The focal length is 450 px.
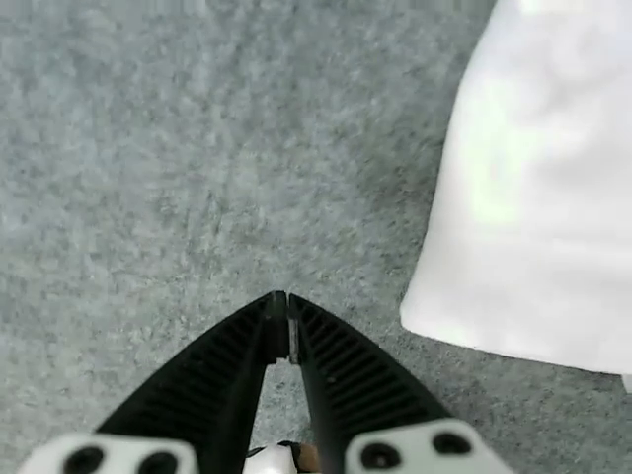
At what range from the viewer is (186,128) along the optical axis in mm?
161

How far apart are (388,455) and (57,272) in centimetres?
15.9

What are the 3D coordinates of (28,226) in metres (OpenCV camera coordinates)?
(-0.108, -0.002, 0.176)

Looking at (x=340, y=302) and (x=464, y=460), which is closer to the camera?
(x=464, y=460)

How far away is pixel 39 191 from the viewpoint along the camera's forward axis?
170mm

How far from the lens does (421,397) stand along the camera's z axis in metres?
0.09

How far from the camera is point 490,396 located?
0.678 feet

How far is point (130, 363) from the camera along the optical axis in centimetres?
20.0

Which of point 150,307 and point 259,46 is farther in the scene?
point 150,307

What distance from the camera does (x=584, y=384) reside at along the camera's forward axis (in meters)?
0.20

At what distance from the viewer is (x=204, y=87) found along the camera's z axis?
0.16m

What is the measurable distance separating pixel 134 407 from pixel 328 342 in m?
0.04

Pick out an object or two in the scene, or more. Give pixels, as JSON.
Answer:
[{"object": "white shirt", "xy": [533, 197]}]

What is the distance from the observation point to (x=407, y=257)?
0.18 m

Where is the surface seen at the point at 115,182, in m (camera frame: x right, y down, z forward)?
(-0.071, -0.019, 0.169)

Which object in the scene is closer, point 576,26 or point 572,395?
point 576,26

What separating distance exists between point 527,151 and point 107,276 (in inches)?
6.56

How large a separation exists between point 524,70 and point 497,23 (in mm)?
18
